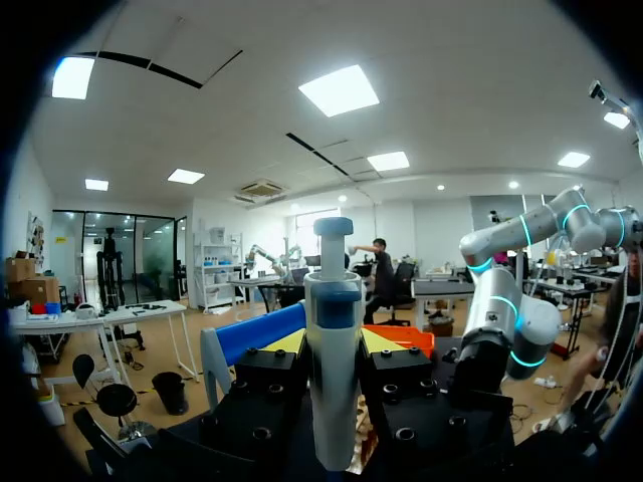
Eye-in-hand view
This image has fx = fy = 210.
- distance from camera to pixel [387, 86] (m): 1.50
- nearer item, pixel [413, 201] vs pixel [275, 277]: pixel [275, 277]
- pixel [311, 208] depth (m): 5.77
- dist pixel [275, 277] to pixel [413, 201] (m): 3.88
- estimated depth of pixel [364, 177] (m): 4.01
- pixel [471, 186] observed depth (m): 3.83
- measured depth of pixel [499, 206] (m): 4.24
